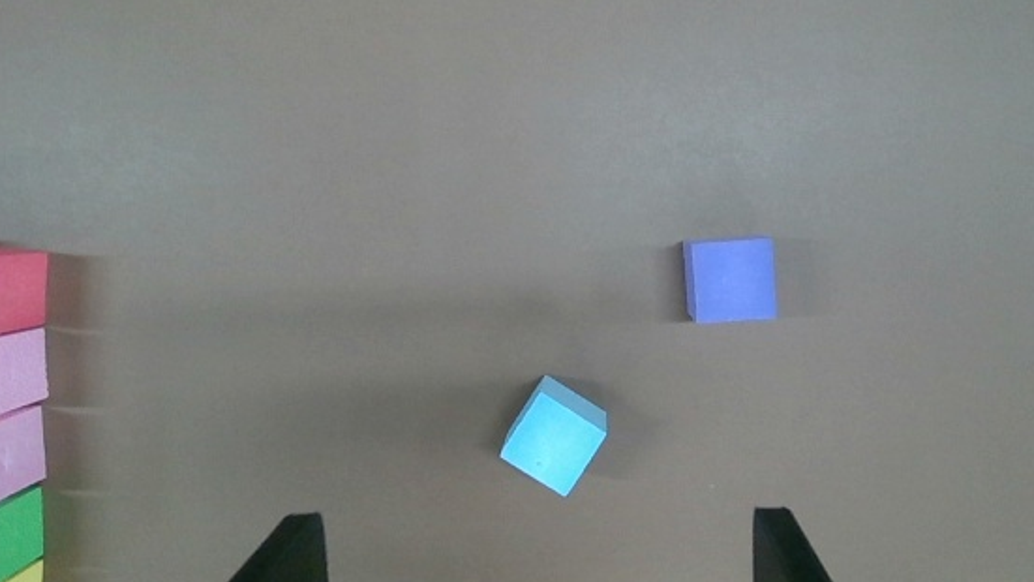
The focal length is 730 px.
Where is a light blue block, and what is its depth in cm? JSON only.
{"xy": [554, 434], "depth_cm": 54.4}
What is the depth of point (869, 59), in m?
0.581
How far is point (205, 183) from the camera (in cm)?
59.3
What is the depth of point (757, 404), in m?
0.601
